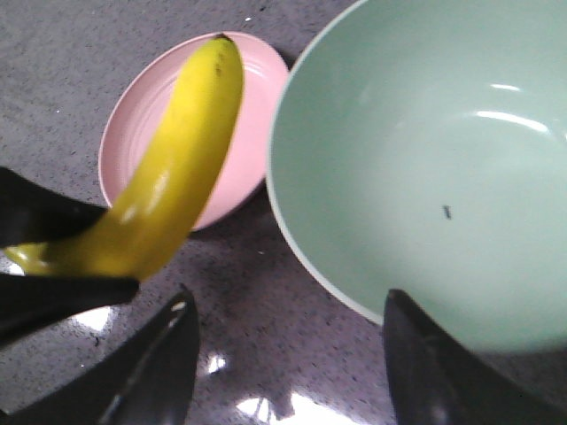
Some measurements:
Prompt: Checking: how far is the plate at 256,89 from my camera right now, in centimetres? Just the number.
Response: 38.4

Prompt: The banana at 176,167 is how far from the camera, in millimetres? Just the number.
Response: 219

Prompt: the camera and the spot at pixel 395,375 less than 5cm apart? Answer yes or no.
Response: No.

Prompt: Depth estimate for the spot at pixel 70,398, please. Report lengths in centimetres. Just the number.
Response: 7.0

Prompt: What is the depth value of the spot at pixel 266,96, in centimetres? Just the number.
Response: 37.3

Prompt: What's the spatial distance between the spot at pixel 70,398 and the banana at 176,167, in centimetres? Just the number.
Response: 15.8

